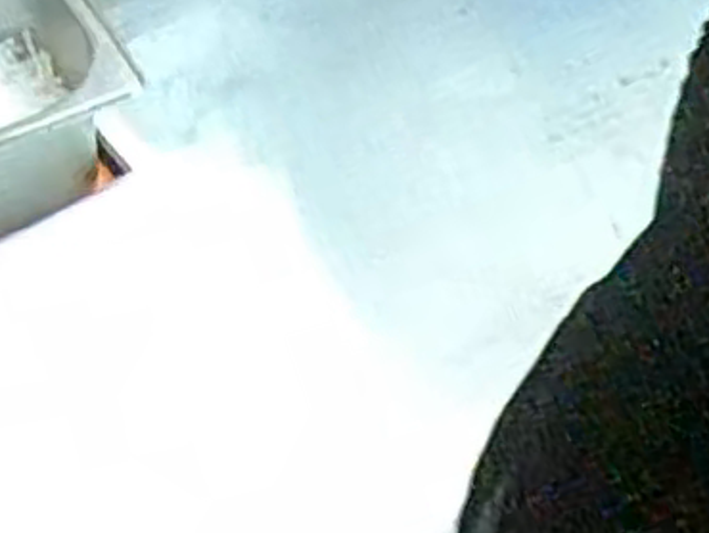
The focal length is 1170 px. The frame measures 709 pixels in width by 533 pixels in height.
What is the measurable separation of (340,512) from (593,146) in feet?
0.759

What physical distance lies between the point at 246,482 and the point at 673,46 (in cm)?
33.3

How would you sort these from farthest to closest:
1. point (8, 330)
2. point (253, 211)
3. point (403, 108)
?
point (403, 108) → point (253, 211) → point (8, 330)

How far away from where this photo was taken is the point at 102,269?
21.04 inches

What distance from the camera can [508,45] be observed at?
26.03 inches

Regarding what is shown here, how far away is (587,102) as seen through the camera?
629 millimetres

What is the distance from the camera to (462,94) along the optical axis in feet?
2.095

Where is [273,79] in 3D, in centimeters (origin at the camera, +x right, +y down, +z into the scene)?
(-4.4, -10.2, 62.9)

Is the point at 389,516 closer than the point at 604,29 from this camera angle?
Yes

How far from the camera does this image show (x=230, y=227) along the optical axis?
56.4 cm

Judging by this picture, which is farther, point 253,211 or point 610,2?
point 610,2

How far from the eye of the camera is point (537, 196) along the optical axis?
23.52 inches

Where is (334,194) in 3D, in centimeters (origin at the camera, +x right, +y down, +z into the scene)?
(-1.0, -3.6, 58.9)

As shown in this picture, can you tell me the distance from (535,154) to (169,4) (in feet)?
0.726

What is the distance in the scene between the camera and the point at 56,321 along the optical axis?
520mm

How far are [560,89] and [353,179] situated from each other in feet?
0.432

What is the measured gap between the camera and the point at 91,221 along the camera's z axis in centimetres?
54.2

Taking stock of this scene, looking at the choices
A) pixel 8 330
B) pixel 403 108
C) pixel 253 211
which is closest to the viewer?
pixel 8 330

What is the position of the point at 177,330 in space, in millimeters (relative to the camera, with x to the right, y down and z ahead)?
(-82, 30, 537)

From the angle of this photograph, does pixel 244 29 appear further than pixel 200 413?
Yes

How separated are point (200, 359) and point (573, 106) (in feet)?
0.805

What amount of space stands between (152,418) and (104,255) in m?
0.078

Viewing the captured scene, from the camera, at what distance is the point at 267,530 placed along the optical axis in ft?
1.680
